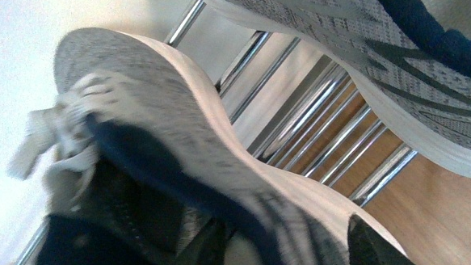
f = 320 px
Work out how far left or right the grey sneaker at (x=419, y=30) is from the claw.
Close to 3.1 centimetres to the right.

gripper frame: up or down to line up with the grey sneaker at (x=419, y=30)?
It's up in the gripper's frame.

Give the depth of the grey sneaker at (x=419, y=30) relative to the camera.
That's 7.8 centimetres.

